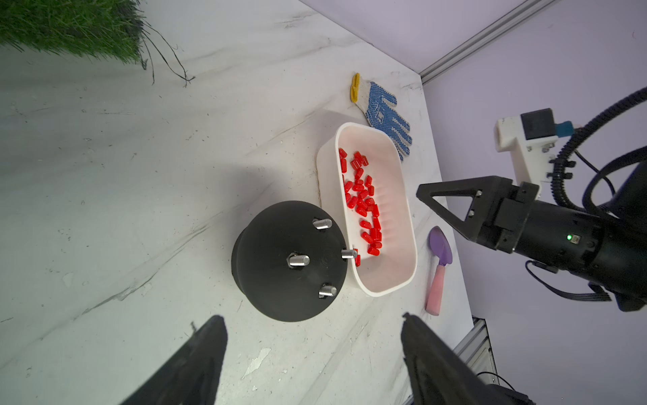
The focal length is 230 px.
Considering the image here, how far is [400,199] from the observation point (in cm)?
41.7

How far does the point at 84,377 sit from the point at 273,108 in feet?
1.098

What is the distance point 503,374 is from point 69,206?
0.975 metres

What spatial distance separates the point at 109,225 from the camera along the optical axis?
0.210 m

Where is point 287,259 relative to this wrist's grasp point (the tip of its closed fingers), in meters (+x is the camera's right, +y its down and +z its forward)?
(-0.027, -0.003, 0.099)

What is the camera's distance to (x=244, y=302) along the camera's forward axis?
0.269 metres

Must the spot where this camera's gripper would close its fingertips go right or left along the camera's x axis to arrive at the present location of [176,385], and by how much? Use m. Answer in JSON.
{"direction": "left", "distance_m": 0.037}

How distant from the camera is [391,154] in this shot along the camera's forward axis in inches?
16.74

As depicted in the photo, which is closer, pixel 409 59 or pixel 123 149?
pixel 123 149

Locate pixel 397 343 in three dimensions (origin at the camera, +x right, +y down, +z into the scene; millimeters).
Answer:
(147, 248, 420)

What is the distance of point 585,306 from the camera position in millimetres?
512

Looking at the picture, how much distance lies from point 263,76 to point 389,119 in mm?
321

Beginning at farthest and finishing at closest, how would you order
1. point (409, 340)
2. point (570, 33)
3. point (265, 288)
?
1. point (570, 33)
2. point (265, 288)
3. point (409, 340)

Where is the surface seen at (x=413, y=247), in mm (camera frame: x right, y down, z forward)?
(166, 77, 396)

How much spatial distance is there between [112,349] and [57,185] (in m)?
0.140

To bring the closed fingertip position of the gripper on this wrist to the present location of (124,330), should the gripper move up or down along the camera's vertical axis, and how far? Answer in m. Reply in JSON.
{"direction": "down", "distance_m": 0.059}

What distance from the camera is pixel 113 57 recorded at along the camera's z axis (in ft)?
0.766

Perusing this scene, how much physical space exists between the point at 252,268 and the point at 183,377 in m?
0.145

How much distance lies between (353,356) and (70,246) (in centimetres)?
36.4

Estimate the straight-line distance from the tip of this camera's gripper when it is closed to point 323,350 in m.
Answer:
0.271

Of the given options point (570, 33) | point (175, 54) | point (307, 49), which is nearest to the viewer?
point (175, 54)

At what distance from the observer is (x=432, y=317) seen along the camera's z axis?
50.4cm

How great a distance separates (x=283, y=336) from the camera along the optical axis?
29.1 cm

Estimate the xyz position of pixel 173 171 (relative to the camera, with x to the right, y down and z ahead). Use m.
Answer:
(-0.159, -0.029, 0.250)

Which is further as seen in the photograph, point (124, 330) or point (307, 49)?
point (307, 49)

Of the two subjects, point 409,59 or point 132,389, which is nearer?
point 132,389

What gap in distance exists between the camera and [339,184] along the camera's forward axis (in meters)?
0.315
